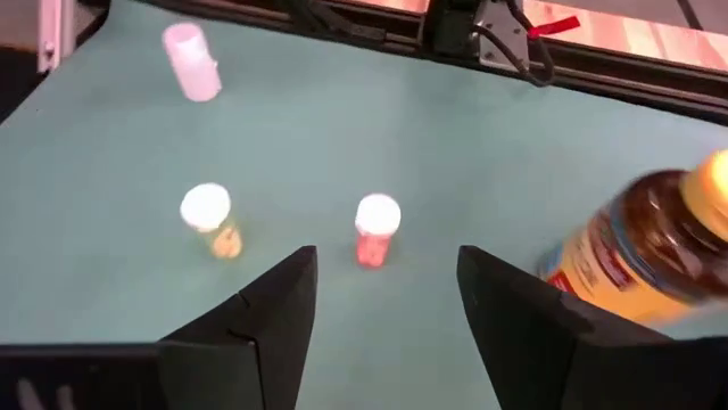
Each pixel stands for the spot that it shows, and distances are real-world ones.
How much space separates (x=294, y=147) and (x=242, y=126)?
5.2 centimetres

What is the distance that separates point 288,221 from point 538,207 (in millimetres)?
203

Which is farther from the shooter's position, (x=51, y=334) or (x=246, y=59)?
(x=246, y=59)

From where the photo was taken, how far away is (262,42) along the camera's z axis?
38.8cm

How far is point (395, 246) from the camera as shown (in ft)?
0.912

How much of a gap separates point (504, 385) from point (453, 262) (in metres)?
0.196

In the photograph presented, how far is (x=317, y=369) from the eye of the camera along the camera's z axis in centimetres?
23.1

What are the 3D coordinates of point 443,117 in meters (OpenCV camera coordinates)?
(0.076, -0.081, 0.348)

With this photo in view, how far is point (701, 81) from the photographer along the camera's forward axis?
0.390 metres

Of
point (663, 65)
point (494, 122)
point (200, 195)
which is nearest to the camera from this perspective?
point (200, 195)

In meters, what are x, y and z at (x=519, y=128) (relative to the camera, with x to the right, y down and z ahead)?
(0.148, -0.071, 0.346)

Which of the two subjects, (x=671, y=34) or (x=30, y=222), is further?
(x=671, y=34)

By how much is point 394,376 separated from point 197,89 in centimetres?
28.7

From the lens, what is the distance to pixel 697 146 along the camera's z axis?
0.350m

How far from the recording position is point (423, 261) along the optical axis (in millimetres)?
274

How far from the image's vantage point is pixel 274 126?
0.331 m

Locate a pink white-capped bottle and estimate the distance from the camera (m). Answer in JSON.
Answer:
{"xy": [378, 228], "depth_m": 0.218}

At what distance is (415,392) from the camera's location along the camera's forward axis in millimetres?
228
